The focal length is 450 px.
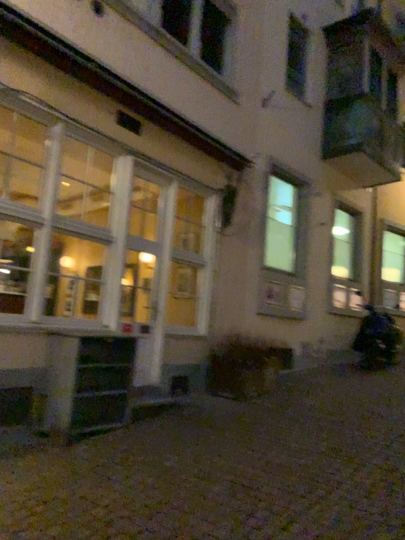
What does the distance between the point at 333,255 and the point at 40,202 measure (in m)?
2.80

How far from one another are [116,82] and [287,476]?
12.8 feet

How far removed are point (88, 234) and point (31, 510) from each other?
8.75ft

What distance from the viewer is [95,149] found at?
15.8ft

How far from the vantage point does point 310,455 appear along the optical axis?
3697 millimetres

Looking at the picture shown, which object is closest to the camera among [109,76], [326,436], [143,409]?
[326,436]

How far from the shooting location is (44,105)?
13.7 ft

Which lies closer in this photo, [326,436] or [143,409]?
[326,436]

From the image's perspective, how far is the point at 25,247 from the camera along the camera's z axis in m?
4.17

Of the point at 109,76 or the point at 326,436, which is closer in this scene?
the point at 326,436

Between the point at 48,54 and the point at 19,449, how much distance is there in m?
3.42

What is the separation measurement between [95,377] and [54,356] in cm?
62

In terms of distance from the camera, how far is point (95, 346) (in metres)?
4.49

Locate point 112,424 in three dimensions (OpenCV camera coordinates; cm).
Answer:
(-87, 154, 435)

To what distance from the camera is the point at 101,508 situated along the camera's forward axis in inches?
106

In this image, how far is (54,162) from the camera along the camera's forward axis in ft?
14.4

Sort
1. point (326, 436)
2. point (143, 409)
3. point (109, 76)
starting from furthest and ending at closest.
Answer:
1. point (143, 409)
2. point (109, 76)
3. point (326, 436)

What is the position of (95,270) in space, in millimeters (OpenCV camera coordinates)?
(-1129, 62, 4758)

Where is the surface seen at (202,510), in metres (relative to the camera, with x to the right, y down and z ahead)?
(0.00, 1.48, 2.71)

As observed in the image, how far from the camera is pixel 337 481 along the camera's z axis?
3240mm

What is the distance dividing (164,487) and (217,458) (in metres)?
0.68

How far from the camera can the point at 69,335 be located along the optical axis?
161 inches
